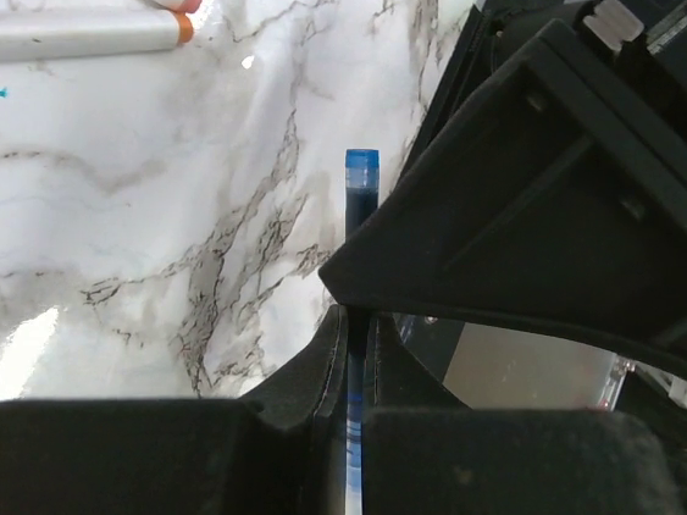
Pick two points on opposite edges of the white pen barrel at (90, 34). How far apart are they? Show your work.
Actual span ≈ 1.4 cm
Endpoints: (90, 9), (91, 54)
Apparent span = √((91 − 90)² + (54 − 9)²) = 45 px
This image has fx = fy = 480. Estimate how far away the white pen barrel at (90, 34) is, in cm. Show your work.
Depth = focal length × actual span / apparent span = 480 × 1.4 / 45 = 14.9 cm
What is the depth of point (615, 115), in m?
0.091
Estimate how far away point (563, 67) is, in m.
0.093
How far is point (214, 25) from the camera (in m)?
0.193
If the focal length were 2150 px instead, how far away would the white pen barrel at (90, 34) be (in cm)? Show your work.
Depth = focal length × actual span / apparent span = 2150 × 1.4 / 45 = 66.9 cm
